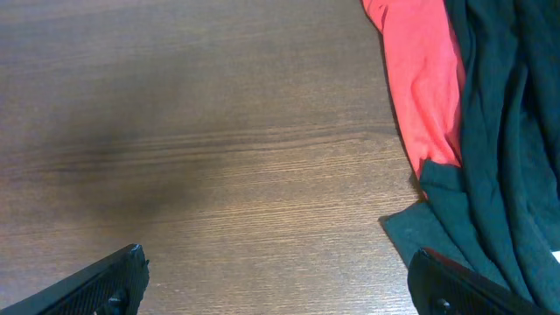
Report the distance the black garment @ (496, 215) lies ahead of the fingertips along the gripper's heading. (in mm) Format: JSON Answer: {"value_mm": 149}
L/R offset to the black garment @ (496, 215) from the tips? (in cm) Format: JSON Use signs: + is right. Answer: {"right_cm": 20.7}
